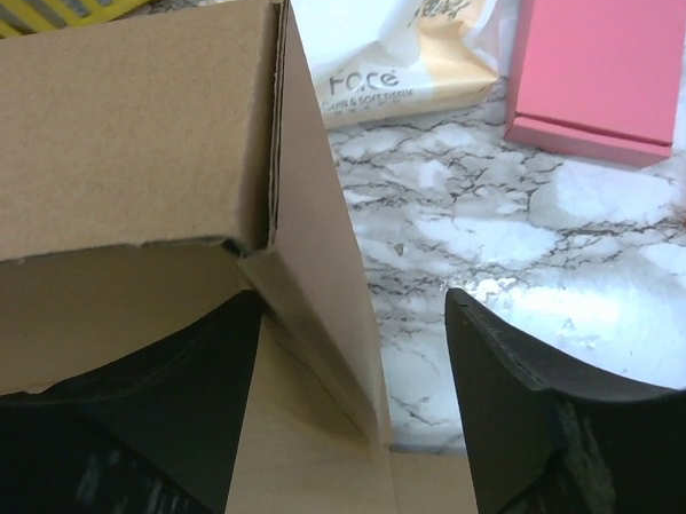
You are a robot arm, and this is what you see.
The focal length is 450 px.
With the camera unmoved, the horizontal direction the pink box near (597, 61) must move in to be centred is left.
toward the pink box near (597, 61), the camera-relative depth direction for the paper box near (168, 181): farther
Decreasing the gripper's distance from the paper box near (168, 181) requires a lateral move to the left.
